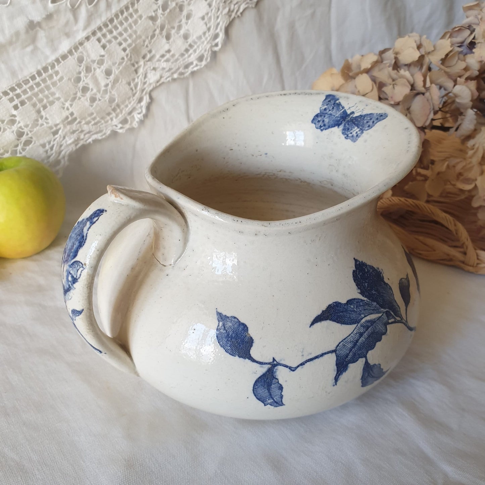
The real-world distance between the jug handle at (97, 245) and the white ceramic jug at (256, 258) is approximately 3.7 inches.
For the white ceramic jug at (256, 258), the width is 9.1 inches.
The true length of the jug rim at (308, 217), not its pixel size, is 6.2 inches.
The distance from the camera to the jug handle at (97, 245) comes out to 16.6 inches.
